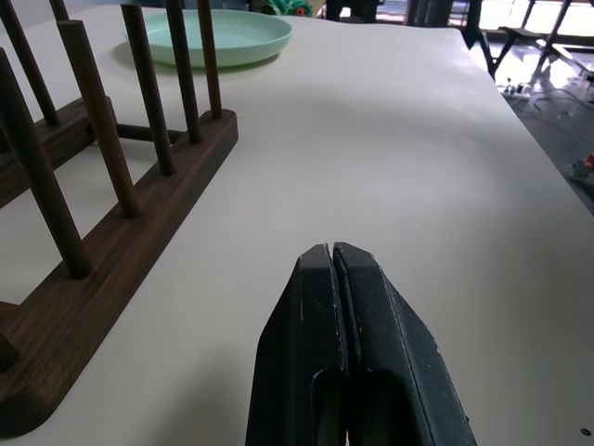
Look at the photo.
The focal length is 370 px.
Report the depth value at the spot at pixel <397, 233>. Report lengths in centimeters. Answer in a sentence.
In camera coordinates, the spot at pixel <397, 233> has a depth of 19 centimeters.
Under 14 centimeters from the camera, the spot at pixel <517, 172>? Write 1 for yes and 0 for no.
0
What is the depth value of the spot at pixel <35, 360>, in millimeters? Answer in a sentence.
The estimated depth of the spot at pixel <35, 360> from the camera is 113 millimeters.
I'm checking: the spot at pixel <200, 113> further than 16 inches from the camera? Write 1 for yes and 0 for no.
0
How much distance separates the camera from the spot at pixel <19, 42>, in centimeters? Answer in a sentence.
The camera sees the spot at pixel <19, 42> at a depth of 21 centimeters.
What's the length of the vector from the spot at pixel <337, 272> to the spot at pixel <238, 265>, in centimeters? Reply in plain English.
Straight-line distance, the spot at pixel <337, 272> to the spot at pixel <238, 265>: 10 centimeters.
